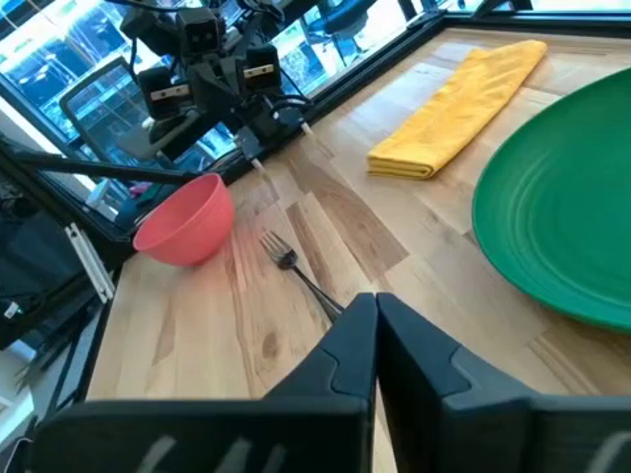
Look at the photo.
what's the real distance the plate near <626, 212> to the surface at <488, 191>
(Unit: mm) Approx. 104mm.
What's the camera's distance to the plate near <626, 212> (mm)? Approx. 289mm.
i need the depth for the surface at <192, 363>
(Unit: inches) Approx. 18.4in.
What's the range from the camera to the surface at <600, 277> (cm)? Approx. 26.7cm.
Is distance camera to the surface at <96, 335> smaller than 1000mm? Yes.
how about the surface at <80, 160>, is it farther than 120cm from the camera No.
